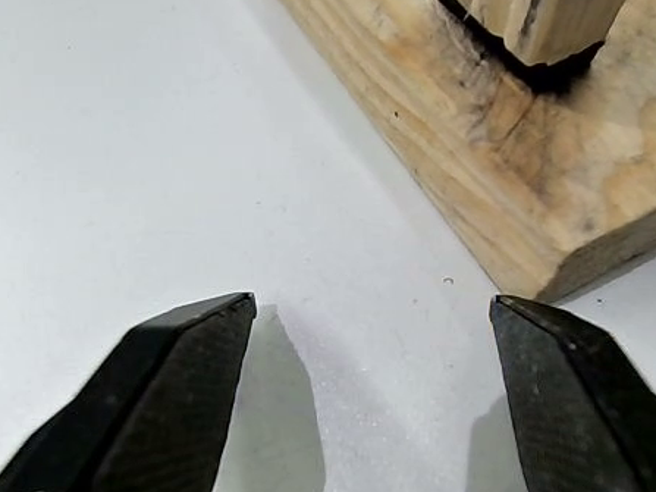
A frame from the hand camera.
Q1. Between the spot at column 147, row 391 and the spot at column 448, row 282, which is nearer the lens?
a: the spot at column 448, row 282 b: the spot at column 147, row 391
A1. b

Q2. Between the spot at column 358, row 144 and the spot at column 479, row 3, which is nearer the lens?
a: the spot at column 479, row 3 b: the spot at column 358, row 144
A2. a

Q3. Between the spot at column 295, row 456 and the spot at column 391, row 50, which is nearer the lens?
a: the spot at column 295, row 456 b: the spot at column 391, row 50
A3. a

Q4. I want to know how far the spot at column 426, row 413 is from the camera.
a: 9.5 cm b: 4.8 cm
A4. a

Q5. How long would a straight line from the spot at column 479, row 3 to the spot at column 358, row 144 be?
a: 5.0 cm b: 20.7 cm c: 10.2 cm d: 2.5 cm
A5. a

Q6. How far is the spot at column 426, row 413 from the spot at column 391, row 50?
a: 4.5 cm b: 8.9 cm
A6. b

